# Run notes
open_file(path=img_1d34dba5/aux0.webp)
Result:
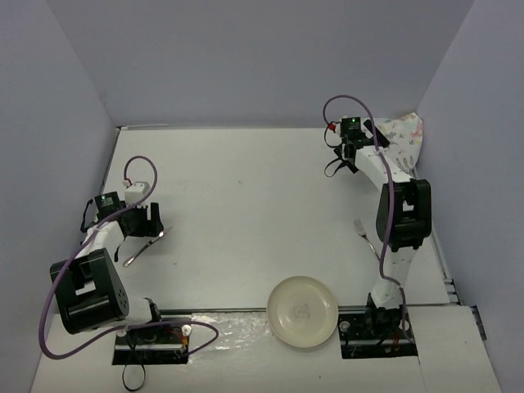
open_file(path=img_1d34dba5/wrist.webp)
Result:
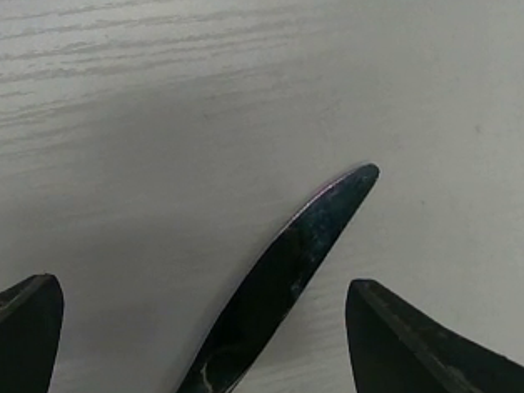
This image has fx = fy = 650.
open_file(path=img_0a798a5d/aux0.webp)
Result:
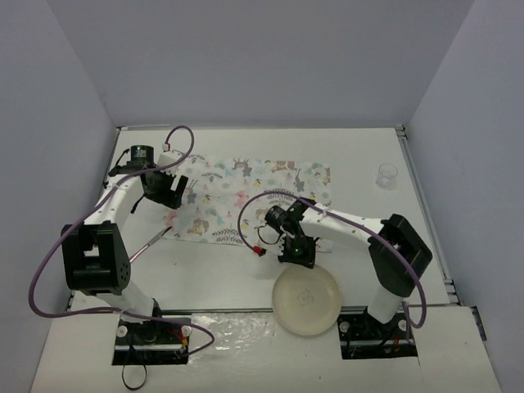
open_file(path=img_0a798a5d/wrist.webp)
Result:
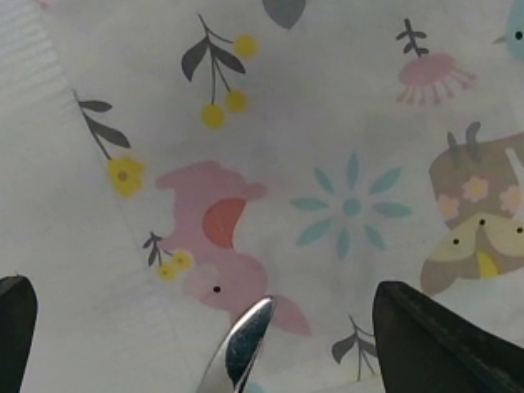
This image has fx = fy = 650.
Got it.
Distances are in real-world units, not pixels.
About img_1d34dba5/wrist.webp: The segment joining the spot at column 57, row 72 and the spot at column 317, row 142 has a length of 7.0 cm.
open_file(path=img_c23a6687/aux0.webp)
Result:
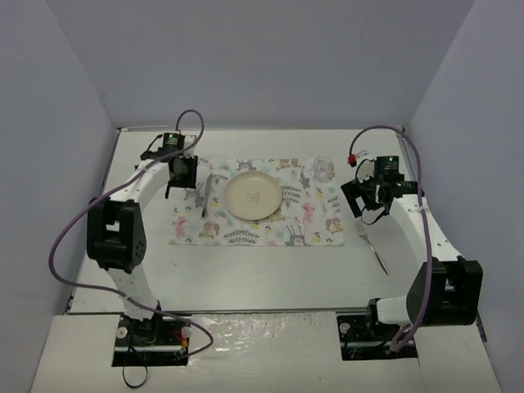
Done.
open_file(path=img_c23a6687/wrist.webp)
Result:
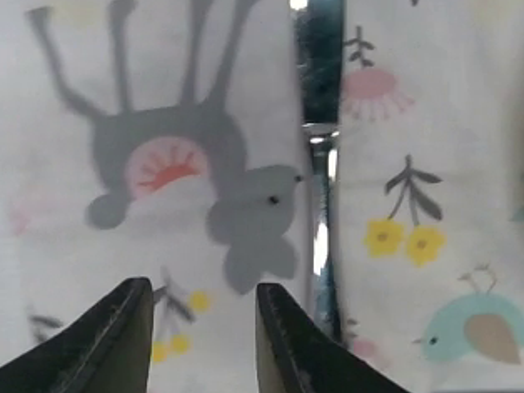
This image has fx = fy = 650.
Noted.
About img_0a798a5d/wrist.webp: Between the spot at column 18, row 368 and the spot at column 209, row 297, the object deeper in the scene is the spot at column 209, row 297.
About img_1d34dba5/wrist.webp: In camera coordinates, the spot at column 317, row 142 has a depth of 17.6 cm.
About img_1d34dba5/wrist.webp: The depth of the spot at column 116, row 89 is 16.5 cm.
